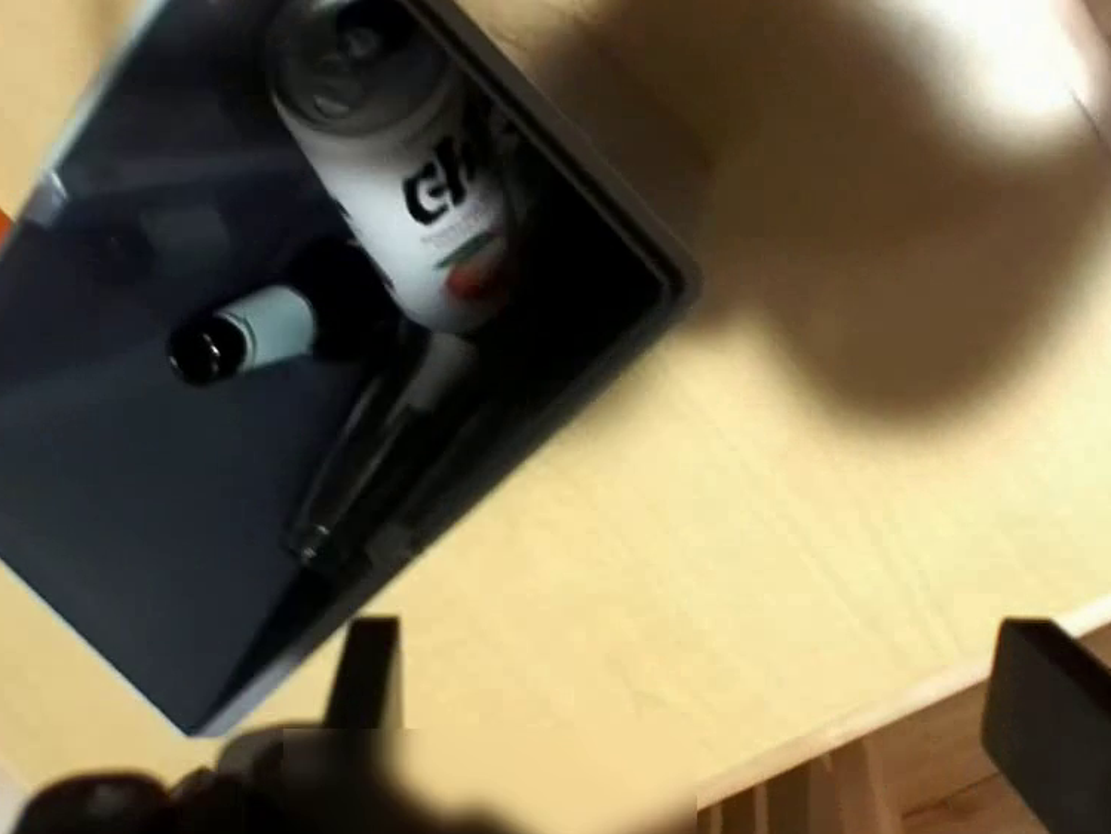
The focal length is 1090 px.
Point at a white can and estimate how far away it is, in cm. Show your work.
Location: (420, 207)
Edge pixels: (331, 196), (476, 107)
Apparent size = √((476 − 331)² + (196 − 107)²) = 170 px
Real size ≈ 5.2 cm
Distance from the camera = focal length × real size ÷ apparent size = 1090 × 5.2 ÷ 170 = 33.3 cm
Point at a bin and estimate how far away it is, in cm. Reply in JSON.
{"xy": [80, 505], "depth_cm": 38.5}
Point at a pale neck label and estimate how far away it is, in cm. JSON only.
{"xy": [273, 328], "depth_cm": 46.6}
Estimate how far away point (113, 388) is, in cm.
42.4
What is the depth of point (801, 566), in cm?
65.1
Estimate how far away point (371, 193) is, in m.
0.33
